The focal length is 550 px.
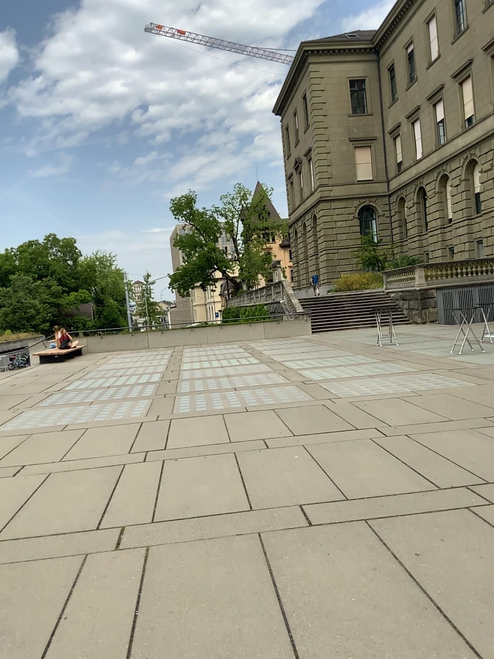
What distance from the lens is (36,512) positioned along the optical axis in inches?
172

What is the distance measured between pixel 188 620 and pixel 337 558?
38.5 inches

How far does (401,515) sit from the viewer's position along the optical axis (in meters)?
3.80

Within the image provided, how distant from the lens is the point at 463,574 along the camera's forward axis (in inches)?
117

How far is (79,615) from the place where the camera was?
2844mm

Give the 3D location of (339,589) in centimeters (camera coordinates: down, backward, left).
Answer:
(139, -290, -48)

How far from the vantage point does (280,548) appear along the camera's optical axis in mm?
3439

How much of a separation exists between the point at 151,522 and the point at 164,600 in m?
1.10

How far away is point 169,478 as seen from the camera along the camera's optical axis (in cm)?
500

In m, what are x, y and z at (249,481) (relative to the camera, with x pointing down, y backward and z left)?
(1.33, -4.76, -0.01)

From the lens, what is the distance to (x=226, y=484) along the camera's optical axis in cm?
476

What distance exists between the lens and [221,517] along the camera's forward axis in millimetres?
4012

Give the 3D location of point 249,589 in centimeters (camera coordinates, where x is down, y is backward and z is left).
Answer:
(142, -297, -1)

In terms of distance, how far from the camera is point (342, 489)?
4.37 meters
